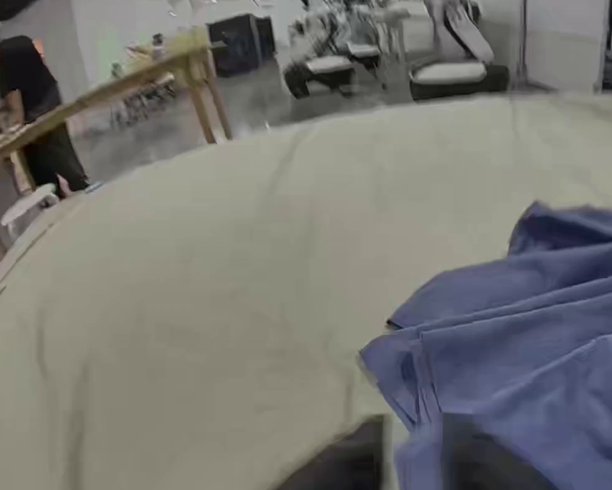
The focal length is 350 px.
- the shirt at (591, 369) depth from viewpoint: 16 centimeters.
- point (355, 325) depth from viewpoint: 29 centimeters.
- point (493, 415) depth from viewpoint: 16 centimeters.
